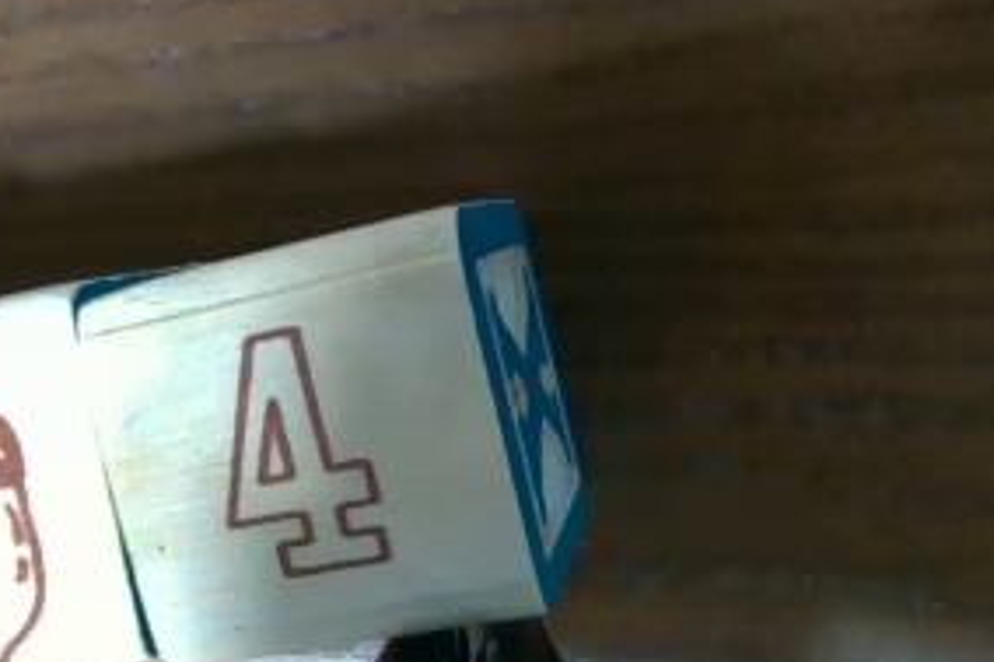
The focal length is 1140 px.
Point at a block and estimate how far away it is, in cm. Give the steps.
Location: (323, 373)
Edges: (291, 247), (381, 636)
Apparent size = √((381 - 291)² + (636 - 247)²) = 399 px
Actual size ≈ 2.9 cm
Depth = focal length · actual size / apparent size = 1140 · 2.9 / 399 = 8.3 cm
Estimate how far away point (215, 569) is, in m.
0.08
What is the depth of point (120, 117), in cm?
11.6
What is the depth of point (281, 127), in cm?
11.2
